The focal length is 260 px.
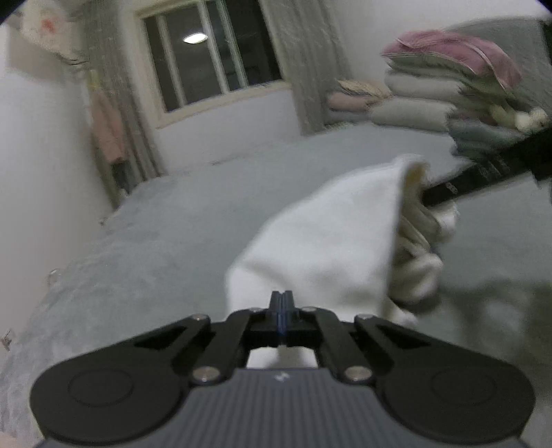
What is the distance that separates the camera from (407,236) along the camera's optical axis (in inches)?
7.70

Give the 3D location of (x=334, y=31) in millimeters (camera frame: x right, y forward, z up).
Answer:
(539, 2100, 2220)

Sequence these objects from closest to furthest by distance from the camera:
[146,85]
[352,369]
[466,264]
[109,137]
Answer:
[352,369] → [466,264] → [109,137] → [146,85]

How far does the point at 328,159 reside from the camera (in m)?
0.79

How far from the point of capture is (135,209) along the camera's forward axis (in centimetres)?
87.0

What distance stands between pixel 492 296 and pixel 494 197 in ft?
0.83

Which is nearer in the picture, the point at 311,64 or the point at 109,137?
the point at 109,137

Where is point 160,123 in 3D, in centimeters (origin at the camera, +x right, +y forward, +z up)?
(-120.9, 213.0, 110.6)

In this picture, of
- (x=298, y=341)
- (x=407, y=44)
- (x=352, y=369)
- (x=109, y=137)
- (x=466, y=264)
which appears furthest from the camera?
(x=109, y=137)

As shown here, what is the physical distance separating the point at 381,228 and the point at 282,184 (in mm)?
497

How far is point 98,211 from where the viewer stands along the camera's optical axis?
1.77 meters

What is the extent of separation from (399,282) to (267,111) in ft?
8.36

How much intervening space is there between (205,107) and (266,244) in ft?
8.14

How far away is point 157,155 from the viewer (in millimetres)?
2139

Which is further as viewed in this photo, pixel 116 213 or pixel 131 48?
pixel 131 48

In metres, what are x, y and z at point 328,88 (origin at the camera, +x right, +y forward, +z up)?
(0.457, 2.323, 1.536)

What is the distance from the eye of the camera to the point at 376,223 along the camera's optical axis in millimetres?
172

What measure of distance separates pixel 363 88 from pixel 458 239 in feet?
6.97

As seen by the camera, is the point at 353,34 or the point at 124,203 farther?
the point at 353,34

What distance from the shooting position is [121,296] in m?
0.33

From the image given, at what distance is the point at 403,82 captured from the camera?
1.07m

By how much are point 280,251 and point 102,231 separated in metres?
0.82

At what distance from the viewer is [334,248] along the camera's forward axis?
0.18 m
